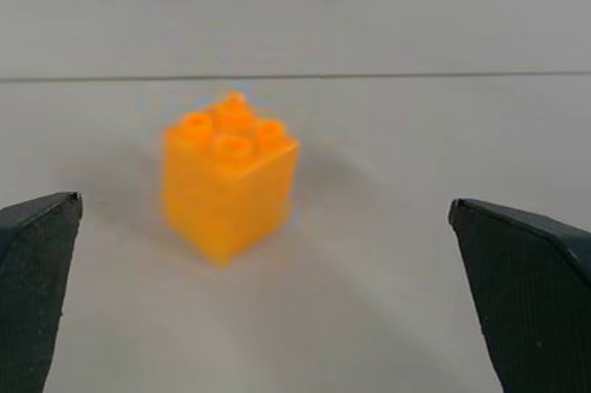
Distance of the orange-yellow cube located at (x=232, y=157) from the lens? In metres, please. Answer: Around 0.181 metres
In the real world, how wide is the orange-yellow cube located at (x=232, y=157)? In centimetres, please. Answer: Around 5.1 centimetres
